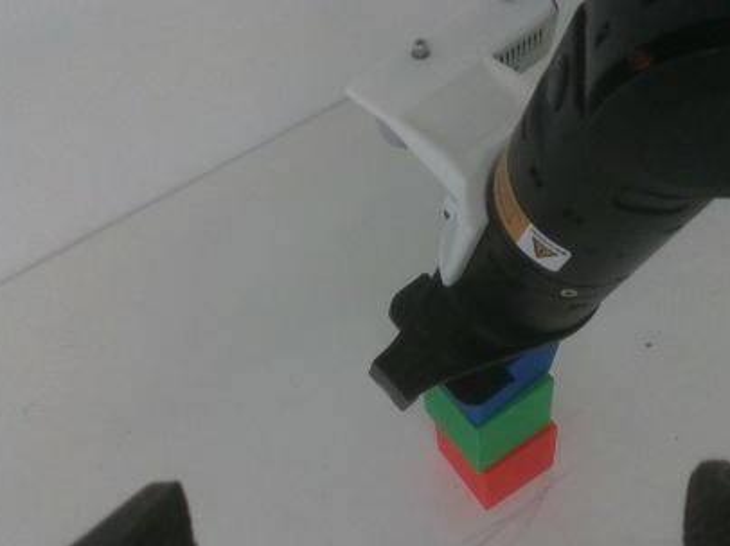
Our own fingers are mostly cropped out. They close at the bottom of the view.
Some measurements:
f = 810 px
Operator: I need the distance between the fingertips and the red cube at (504, 467). No need to be exact.
Robot: Approximately 331 mm.
